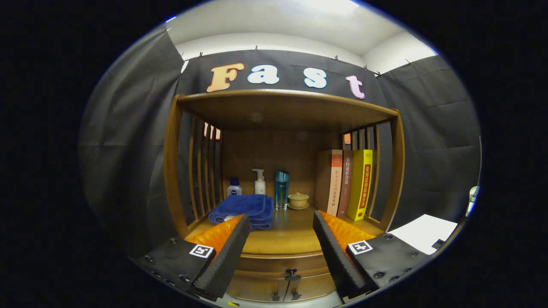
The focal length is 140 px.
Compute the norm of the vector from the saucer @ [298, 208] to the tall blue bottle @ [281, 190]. 10.6 centimetres.
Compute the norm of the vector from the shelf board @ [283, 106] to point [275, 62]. 91.5 centimetres.
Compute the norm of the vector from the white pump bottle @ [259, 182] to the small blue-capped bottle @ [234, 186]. 10.4 centimetres.
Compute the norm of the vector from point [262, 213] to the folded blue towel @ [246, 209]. 4.8 centimetres.
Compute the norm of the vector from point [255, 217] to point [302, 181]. 30.3 centimetres.
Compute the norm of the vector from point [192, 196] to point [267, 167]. 33.6 centimetres.
